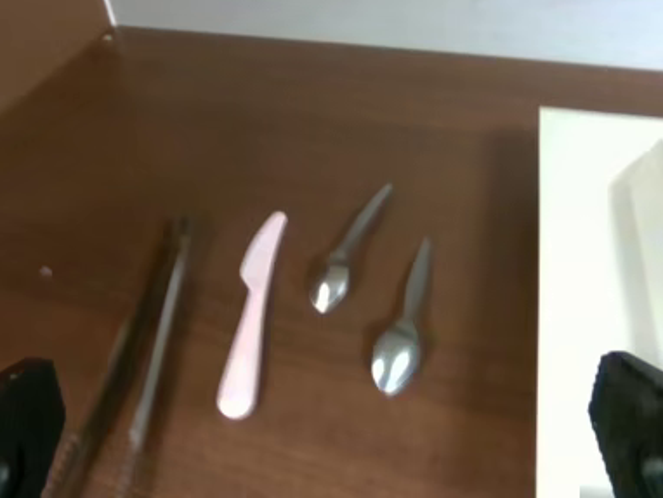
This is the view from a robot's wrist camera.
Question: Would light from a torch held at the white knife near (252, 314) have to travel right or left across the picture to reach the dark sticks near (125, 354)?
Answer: Left

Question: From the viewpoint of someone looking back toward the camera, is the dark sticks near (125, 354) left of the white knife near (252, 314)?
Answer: No

